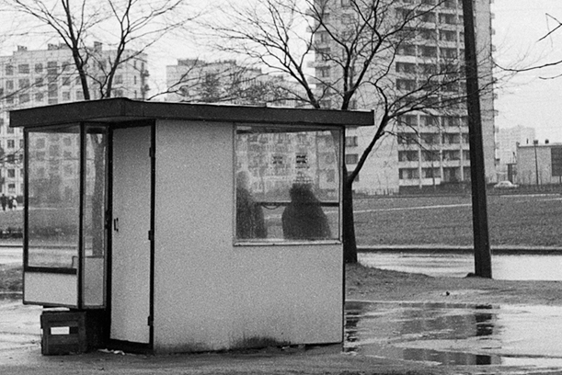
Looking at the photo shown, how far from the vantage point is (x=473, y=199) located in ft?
75.7

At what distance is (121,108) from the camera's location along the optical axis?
1211 cm

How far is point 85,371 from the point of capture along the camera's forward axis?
10.8 meters

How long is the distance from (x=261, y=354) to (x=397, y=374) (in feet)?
7.97

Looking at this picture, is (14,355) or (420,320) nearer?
(14,355)

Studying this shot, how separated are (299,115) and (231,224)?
1.42 metres

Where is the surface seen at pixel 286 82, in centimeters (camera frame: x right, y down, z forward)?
(14, -257, 2998)

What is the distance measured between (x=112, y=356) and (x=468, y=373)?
3676 mm

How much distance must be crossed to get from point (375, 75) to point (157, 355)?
1754 cm

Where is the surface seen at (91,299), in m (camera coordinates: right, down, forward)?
(-1.98, 1.17, 12.80)

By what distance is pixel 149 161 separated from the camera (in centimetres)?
1245

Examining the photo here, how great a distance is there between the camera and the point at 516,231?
1683 inches

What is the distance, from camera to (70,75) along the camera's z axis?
34.8 meters

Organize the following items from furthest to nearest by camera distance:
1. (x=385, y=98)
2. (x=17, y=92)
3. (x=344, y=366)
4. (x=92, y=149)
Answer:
(x=17, y=92) → (x=385, y=98) → (x=92, y=149) → (x=344, y=366)

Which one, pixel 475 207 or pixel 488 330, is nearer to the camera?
pixel 488 330

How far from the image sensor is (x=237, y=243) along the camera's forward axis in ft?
42.2

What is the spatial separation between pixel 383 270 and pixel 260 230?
1072cm

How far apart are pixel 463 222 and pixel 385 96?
2707 cm

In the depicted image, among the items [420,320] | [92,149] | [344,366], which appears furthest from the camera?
[420,320]

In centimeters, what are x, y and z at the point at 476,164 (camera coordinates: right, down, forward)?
(360, -44, 2297)

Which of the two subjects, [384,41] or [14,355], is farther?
[384,41]

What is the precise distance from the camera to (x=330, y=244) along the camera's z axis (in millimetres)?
13562

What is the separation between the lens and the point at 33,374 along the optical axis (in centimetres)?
1062
